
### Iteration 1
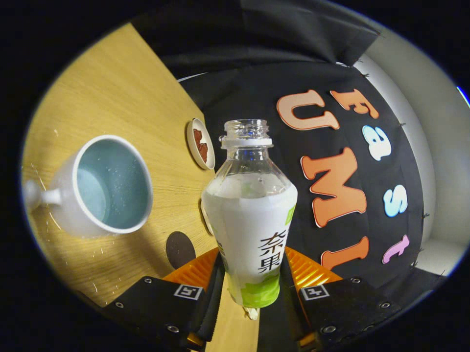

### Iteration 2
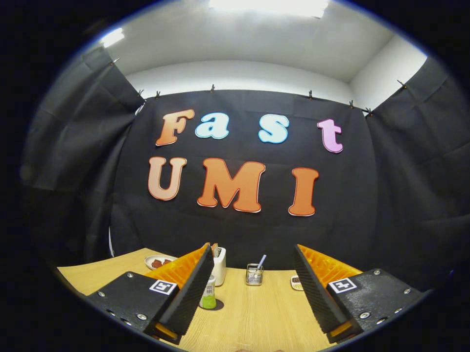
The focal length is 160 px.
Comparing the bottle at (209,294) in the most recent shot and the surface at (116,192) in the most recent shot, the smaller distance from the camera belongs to the bottle at (209,294) in the most recent shot.
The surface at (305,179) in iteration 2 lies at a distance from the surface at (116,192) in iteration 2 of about 131 cm.
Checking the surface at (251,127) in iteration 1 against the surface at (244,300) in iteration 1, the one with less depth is the surface at (251,127) in iteration 1.
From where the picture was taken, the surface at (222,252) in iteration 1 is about 10 cm away.
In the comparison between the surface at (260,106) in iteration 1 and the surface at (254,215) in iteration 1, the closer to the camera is the surface at (254,215) in iteration 1.
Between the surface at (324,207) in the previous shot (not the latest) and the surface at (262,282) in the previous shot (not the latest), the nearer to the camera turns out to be the surface at (262,282) in the previous shot (not the latest).
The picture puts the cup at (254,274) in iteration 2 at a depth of 54 cm.
